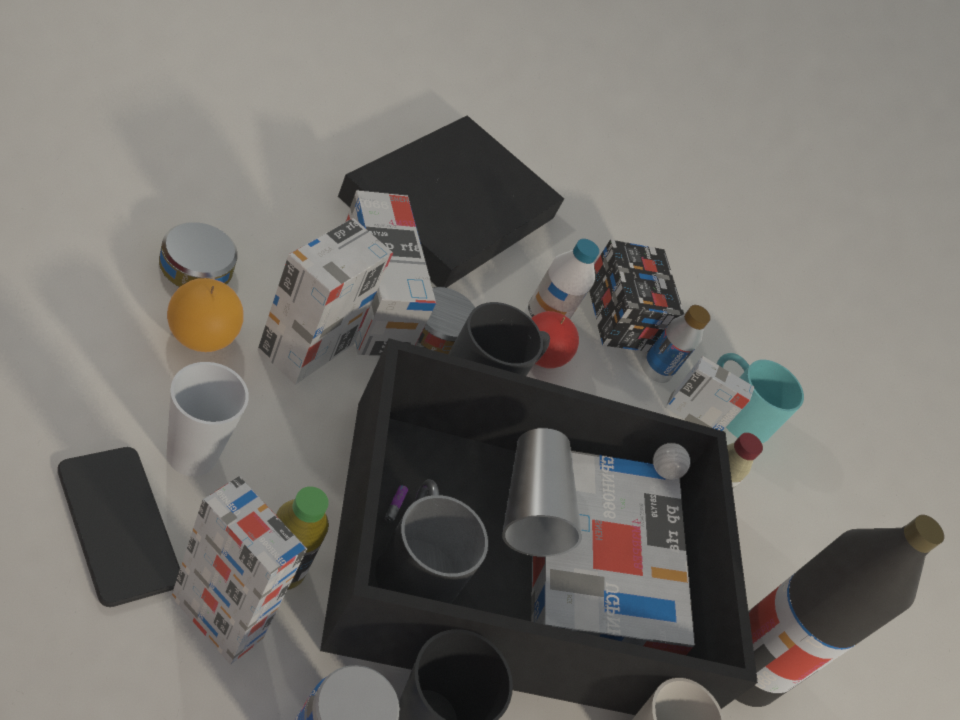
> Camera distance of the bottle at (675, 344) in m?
1.36
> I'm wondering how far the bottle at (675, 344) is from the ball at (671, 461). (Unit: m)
0.23
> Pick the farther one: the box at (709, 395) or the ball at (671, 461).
box
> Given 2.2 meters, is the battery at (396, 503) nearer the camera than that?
yes
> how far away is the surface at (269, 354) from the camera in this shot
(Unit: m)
1.20
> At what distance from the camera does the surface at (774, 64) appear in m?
2.07
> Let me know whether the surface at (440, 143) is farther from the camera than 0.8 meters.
yes
